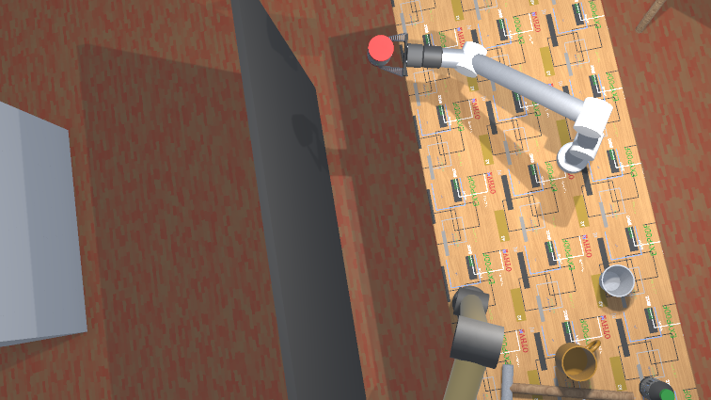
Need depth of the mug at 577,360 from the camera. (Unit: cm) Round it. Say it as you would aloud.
one hundred sixty centimetres
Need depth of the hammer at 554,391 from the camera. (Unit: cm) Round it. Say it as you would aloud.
one hundred fifty-seven centimetres
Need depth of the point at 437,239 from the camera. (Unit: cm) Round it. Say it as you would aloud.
one hundred sixty-nine centimetres
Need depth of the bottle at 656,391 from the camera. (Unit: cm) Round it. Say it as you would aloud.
one hundred forty-seven centimetres
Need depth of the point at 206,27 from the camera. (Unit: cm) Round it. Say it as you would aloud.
two hundred sixty-seven centimetres
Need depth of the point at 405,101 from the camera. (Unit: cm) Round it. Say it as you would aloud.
two hundred fifty-one centimetres
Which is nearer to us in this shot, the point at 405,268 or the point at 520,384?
the point at 520,384
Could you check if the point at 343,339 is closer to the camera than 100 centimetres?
no
